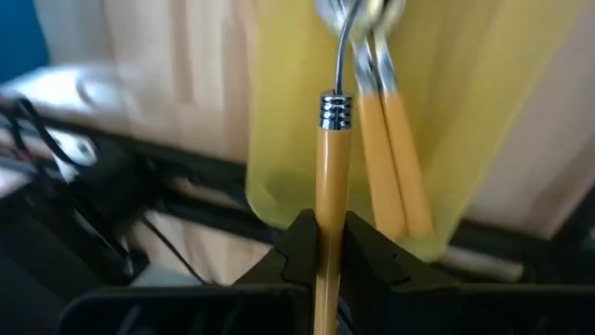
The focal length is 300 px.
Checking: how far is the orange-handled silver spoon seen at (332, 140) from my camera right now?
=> 3.3 inches.
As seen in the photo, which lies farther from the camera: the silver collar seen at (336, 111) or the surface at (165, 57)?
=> The surface at (165, 57).
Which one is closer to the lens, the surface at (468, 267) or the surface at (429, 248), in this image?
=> The surface at (429, 248).
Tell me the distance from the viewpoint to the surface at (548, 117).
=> 7.6 inches.
